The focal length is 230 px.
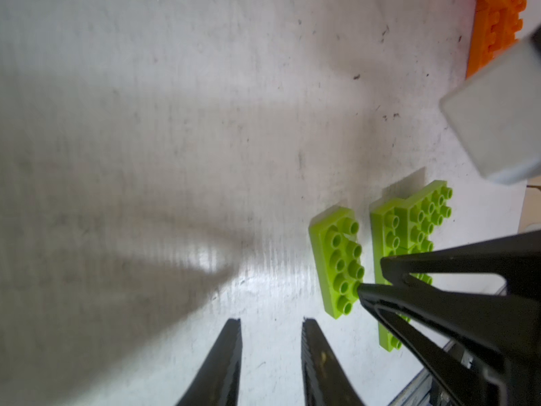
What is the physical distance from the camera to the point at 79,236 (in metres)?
0.078

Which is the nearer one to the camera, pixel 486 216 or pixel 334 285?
pixel 334 285

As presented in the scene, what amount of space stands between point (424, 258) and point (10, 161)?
7.31 inches

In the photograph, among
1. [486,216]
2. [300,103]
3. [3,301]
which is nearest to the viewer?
[3,301]

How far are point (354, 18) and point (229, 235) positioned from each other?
0.134 m

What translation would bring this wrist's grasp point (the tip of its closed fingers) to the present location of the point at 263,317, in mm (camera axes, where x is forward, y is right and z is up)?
(32, -4, -10)

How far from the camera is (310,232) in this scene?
0.135m

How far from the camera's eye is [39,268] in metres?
0.073

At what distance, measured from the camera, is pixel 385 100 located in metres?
0.156

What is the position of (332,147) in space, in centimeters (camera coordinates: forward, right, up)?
(13.6, 3.8, 3.1)

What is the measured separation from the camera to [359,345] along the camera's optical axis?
18.8 cm

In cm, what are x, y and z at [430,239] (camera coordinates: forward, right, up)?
(22.9, 16.3, -3.4)

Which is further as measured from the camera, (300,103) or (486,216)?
(486,216)

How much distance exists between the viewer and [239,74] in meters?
0.098

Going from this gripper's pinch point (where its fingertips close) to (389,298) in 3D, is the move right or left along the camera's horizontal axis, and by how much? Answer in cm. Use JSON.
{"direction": "right", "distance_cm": 6.4}

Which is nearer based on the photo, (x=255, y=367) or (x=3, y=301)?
(x=3, y=301)

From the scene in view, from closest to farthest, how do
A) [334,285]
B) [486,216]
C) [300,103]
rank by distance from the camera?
[300,103], [334,285], [486,216]

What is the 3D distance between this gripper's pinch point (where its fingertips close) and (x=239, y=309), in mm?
28

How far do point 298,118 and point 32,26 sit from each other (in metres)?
0.099

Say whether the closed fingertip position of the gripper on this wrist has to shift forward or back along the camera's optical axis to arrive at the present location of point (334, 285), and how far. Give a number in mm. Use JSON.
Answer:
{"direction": "forward", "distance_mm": 45}

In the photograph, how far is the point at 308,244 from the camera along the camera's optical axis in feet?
0.452

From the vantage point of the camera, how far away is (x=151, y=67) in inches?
3.19

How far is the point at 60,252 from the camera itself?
0.248ft

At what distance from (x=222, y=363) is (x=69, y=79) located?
0.311ft

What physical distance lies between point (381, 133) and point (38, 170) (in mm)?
179

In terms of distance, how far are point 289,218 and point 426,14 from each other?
0.591 ft

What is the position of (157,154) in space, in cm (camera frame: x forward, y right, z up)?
(8.6, -4.3, 1.7)
